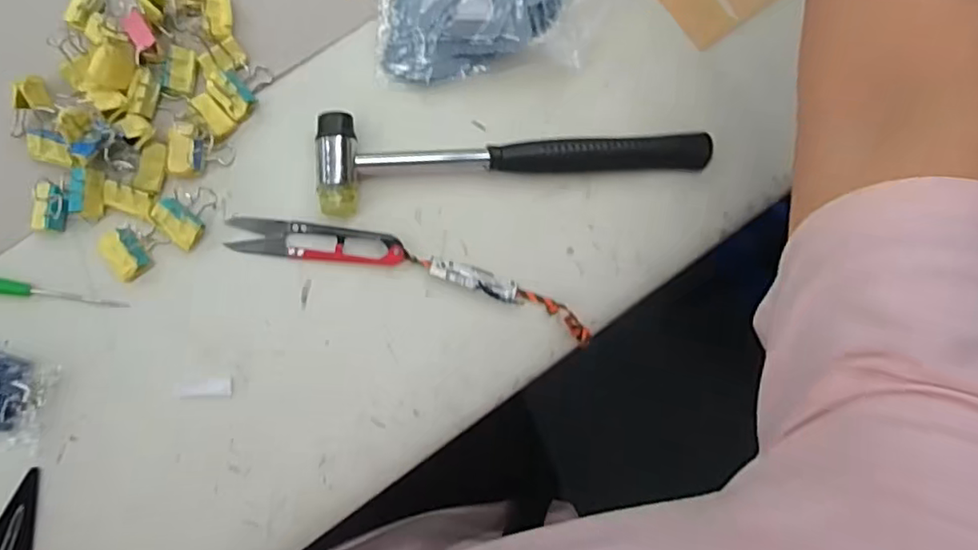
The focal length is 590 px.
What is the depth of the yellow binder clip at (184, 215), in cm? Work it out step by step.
Opposite edges: (205, 188), (179, 248)
Physical size ≈ 3.9 cm
Apparent size = √((205 − 179)² + (248 − 188)²) = 65 px
Depth = focal length × physical size ÷ apparent size = 590 × 3.9 ÷ 65 = 35.4 cm
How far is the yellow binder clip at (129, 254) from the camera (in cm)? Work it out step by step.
Opposite edges: (109, 230), (140, 276)
Physical size ≈ 3.3 cm
Apparent size = √((140 − 109)² + (276 − 230)²) = 55 px
Depth = focal length × physical size ÷ apparent size = 590 × 3.3 ÷ 55 = 35.4 cm
